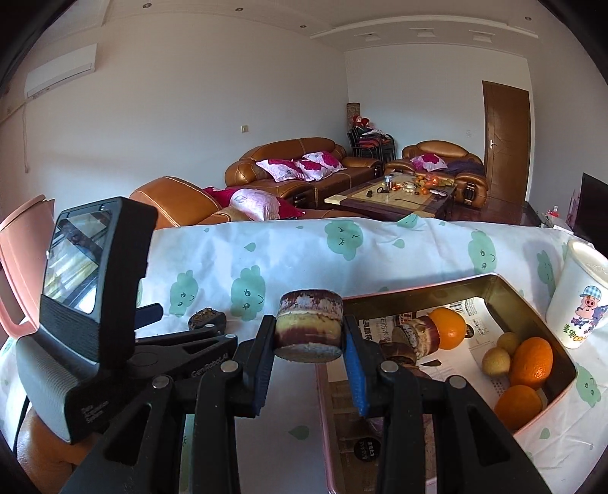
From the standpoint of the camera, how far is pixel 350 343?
0.096 m

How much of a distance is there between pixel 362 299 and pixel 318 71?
4271mm

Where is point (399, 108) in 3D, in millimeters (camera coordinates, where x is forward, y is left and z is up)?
(3296, -1657, 2747)

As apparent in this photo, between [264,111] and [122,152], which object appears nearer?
[122,152]

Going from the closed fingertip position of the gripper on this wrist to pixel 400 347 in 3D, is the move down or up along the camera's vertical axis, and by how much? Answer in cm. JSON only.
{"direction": "down", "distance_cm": 2.2}

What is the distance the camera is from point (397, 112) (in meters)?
3.347

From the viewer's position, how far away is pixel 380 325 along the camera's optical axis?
204 mm

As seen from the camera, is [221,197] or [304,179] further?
[304,179]

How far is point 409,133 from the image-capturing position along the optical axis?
11.262 feet

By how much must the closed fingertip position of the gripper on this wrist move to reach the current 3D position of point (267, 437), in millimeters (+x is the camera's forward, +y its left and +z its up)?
(1, 29, -89)

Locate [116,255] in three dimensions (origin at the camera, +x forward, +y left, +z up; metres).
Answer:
(0.075, 0.081, 0.003)

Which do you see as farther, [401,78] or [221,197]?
[401,78]

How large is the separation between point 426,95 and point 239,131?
10.524 feet

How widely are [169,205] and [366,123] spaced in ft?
12.623

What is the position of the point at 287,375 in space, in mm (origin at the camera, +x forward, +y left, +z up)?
(178, 16, -95)

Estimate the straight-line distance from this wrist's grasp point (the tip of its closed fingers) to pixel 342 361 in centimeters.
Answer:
7.7

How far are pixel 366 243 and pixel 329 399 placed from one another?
0.550 ft

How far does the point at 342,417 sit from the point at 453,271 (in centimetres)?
19.4

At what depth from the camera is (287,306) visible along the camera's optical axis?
10.8 centimetres

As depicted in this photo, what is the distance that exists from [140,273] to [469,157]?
405.4cm

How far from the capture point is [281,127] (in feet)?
9.304

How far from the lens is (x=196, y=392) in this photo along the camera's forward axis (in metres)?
0.064

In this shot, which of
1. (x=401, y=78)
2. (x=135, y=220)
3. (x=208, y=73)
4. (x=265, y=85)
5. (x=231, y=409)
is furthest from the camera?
(x=401, y=78)

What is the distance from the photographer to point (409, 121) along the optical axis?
130.57 inches

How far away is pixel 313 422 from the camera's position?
140 mm

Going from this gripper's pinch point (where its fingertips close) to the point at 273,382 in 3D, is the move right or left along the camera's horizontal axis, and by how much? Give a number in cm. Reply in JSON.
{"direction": "left", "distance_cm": 2.9}

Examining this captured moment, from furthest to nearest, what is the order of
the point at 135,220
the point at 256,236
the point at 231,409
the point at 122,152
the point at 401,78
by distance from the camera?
the point at 401,78 → the point at 122,152 → the point at 256,236 → the point at 135,220 → the point at 231,409
